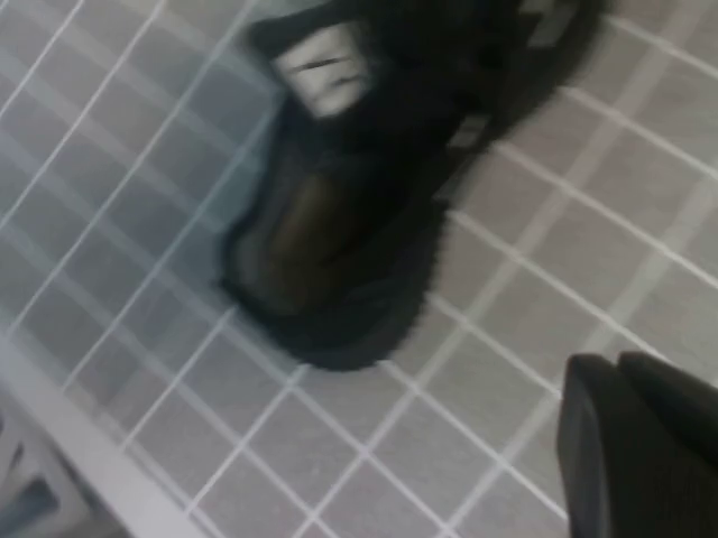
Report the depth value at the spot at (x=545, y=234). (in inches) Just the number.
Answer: 12.2
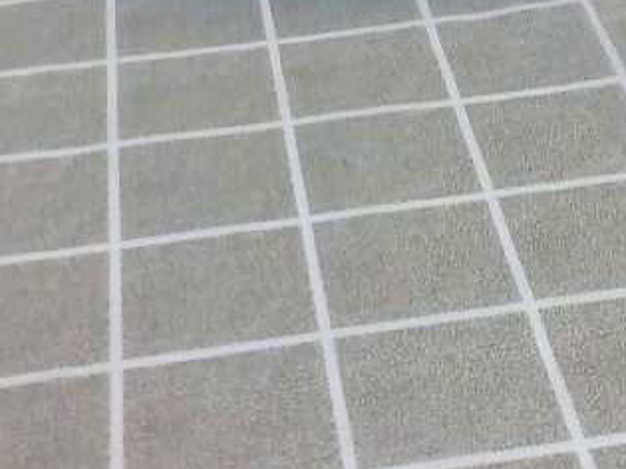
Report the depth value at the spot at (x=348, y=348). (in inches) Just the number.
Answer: 11.0
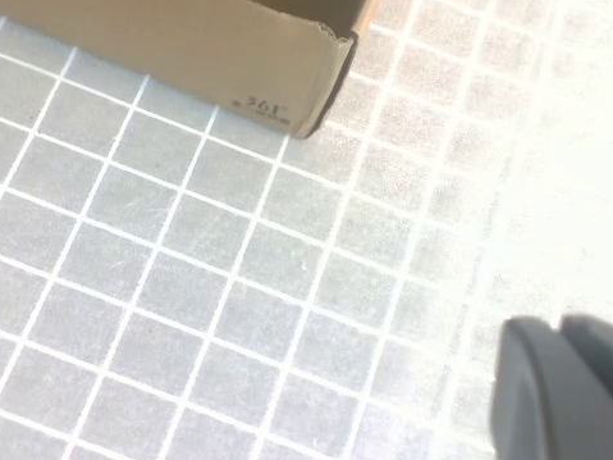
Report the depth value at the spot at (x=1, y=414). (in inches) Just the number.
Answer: 16.2
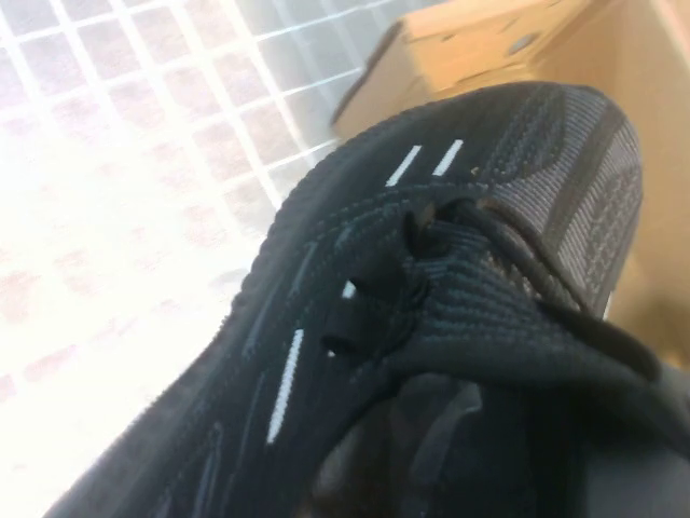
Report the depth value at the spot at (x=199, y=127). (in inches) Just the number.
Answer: 18.3
